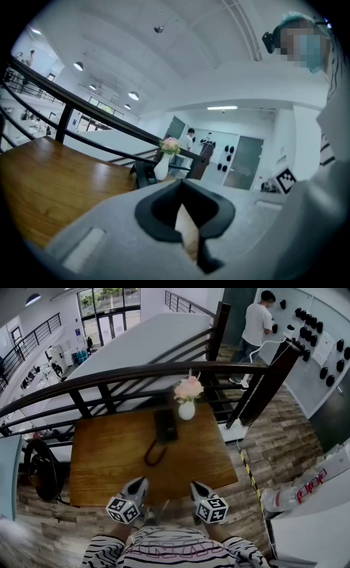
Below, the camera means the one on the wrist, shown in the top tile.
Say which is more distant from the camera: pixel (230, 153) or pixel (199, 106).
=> pixel (230, 153)
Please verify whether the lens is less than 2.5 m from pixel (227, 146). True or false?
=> false
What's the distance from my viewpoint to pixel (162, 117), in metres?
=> 4.00
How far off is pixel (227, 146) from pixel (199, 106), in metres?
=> 2.50
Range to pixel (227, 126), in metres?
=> 3.71
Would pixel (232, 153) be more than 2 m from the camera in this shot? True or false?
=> true
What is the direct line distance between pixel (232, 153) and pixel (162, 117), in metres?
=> 3.80
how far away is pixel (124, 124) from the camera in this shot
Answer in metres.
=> 0.65
